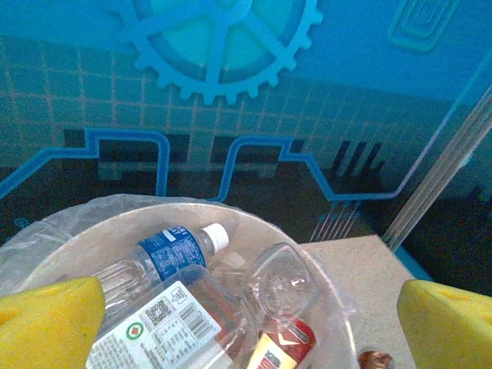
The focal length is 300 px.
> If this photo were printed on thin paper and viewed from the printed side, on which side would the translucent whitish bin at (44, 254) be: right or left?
Left
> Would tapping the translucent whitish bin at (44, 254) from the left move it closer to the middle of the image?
Yes
